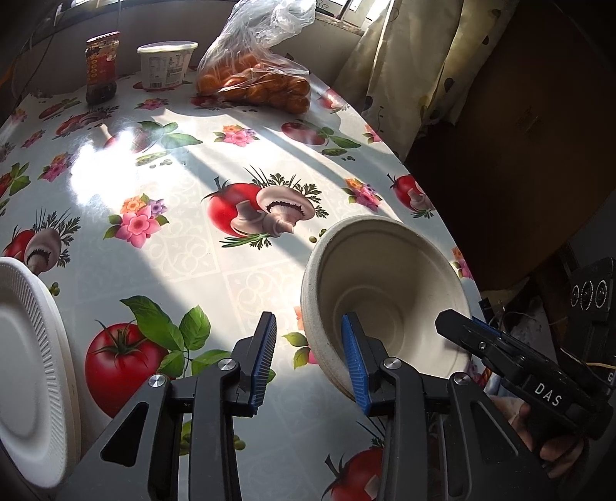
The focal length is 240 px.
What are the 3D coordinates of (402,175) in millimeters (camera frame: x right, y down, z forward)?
(149, -128, 328)

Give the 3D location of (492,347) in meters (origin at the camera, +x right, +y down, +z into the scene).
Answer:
(0.111, 0.053, 0.100)

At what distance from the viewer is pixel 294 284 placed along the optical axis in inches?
7.15

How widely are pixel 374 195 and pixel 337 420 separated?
256 millimetres

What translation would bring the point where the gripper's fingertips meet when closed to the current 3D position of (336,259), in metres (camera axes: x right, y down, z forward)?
(0.020, -0.034, 0.020)

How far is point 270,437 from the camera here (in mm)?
116

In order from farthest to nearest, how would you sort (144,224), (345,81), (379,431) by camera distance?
(345,81), (144,224), (379,431)

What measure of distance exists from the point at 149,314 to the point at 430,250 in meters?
0.206

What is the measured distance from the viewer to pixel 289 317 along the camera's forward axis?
0.166 m

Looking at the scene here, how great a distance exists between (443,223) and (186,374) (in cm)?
35.5

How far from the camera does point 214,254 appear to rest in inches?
6.71

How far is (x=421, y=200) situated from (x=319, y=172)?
0.162m

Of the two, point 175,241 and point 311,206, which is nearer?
point 175,241

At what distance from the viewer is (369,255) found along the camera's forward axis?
16.5 centimetres

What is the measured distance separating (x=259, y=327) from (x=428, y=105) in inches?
23.85

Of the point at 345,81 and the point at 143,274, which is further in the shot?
the point at 345,81

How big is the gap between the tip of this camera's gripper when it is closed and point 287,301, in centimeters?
4.4

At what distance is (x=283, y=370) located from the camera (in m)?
0.144

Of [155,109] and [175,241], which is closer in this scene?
[175,241]

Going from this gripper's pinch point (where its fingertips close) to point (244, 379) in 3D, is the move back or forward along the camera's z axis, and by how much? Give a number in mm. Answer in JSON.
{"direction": "back", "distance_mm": 56}

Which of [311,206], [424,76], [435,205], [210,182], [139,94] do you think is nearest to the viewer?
[210,182]

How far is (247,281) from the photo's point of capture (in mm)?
169

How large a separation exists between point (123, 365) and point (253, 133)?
0.293 metres

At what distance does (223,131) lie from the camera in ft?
0.852

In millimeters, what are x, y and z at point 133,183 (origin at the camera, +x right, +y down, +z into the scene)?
(-166, -72, 174)

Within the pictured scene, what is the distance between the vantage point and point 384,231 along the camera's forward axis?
0.526 feet

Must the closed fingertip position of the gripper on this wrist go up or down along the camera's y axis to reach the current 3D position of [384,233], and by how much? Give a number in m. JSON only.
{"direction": "up", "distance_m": 0.053}
